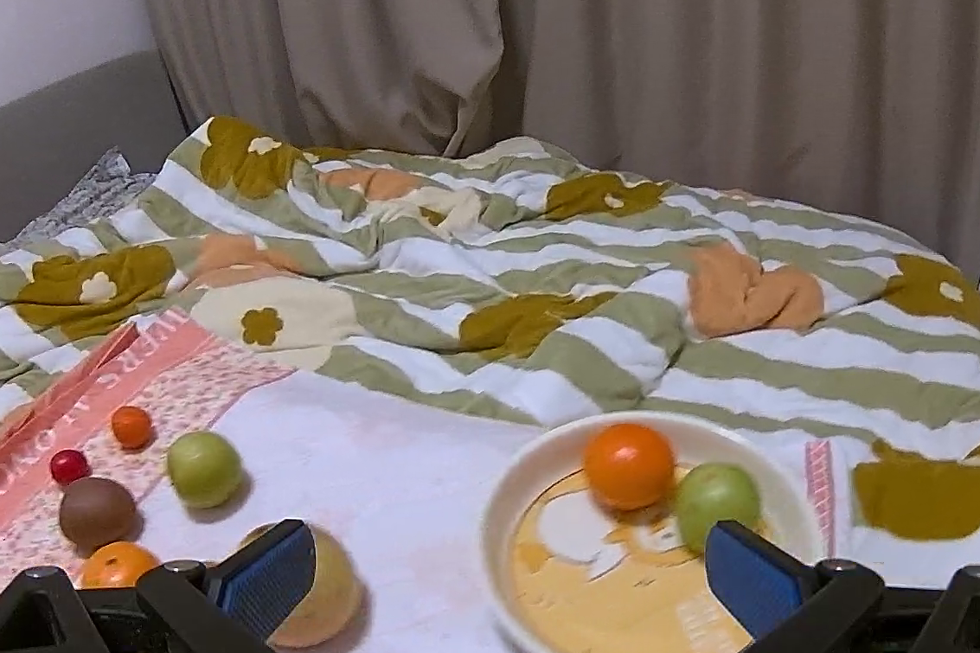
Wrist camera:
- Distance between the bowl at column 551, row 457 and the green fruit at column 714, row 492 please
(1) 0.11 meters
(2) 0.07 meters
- (1)
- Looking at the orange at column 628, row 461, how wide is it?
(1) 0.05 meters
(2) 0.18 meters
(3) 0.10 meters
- (1)
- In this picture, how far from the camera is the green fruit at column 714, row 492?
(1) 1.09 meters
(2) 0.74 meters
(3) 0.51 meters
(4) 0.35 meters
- (4)
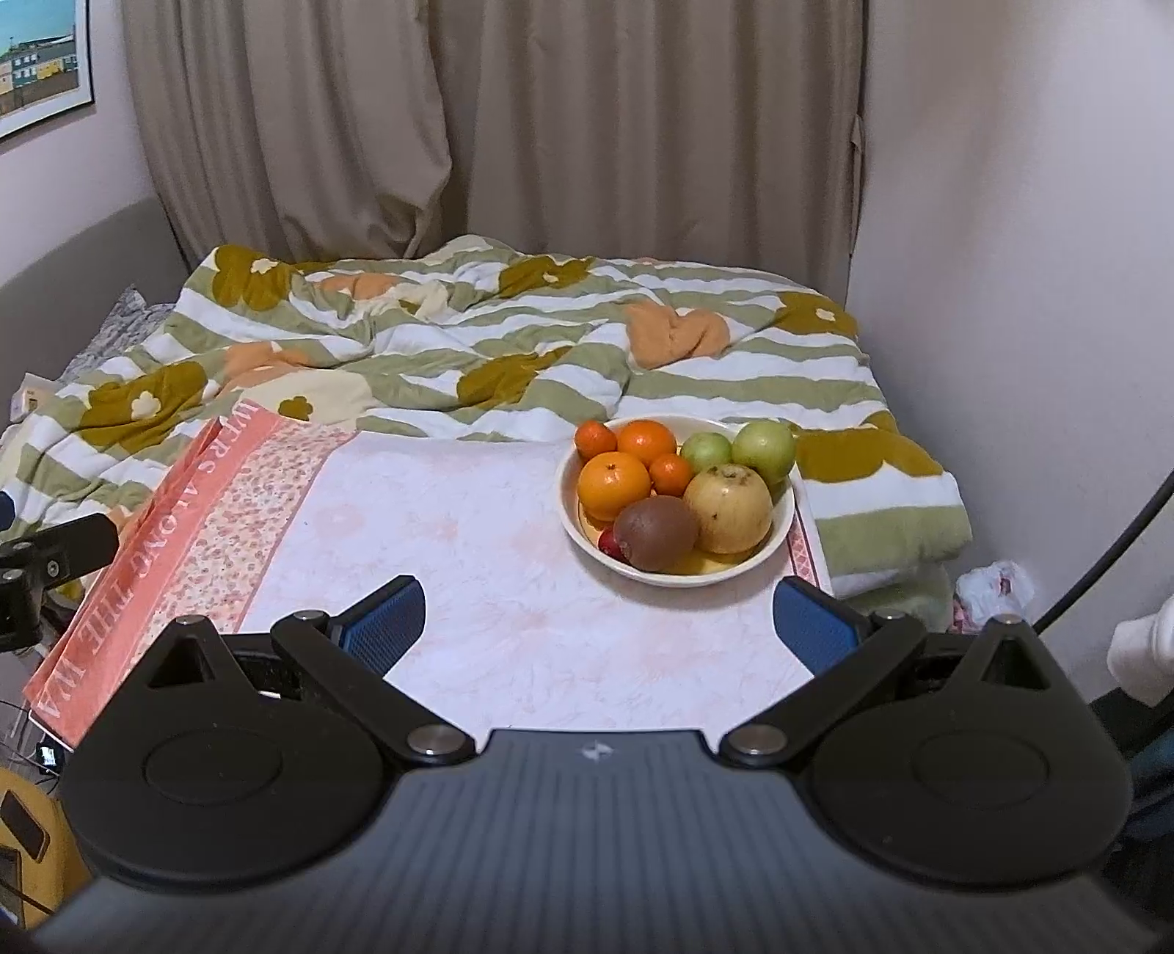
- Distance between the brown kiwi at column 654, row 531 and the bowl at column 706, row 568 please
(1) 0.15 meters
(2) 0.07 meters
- (2)
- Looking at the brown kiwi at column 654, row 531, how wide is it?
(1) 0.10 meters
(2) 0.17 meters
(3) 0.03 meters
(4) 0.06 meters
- (4)
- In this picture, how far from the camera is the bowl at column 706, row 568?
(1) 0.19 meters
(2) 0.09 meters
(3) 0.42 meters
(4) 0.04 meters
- (3)
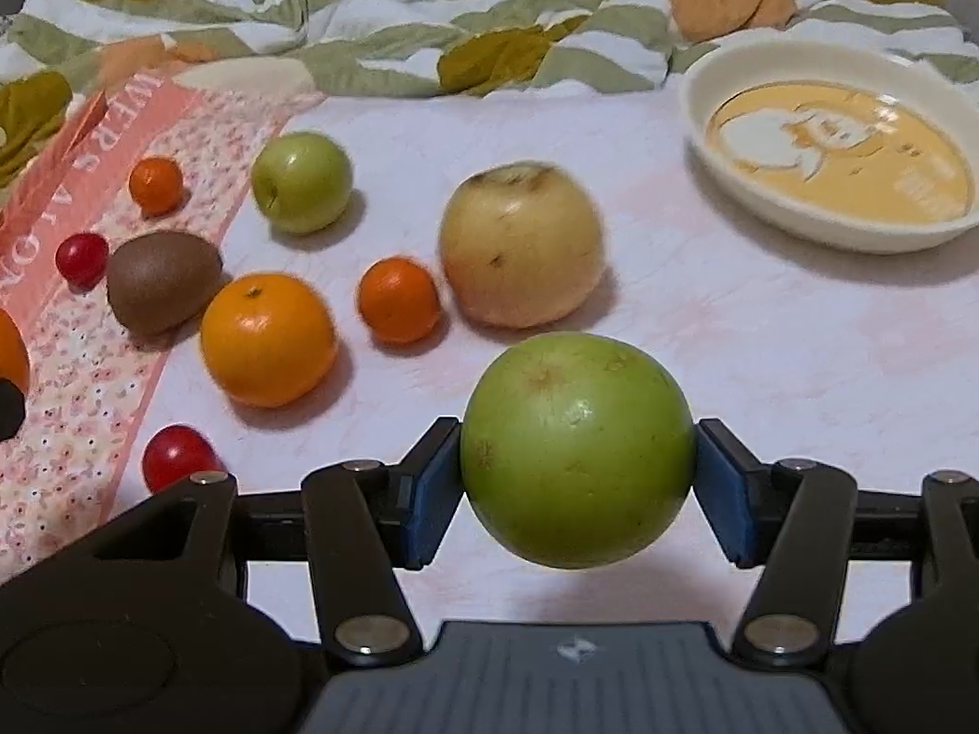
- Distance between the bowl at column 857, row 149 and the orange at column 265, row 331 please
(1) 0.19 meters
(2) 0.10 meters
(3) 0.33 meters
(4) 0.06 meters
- (3)
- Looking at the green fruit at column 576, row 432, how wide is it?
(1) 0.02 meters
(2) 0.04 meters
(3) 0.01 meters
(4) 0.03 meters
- (2)
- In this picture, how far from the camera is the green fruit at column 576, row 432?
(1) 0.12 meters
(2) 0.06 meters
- (1)
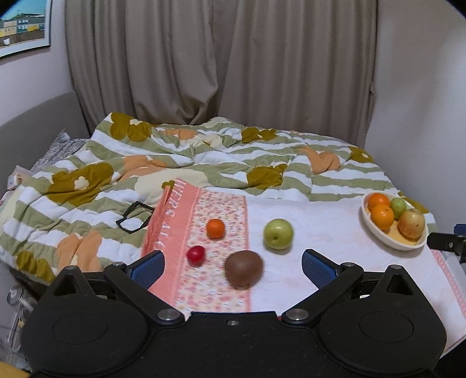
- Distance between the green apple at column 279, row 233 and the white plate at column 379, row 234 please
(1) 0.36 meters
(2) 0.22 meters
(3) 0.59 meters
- (2)
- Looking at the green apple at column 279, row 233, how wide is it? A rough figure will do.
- 0.05 meters
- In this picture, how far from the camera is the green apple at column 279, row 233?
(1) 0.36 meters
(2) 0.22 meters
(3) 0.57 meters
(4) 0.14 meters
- (1)
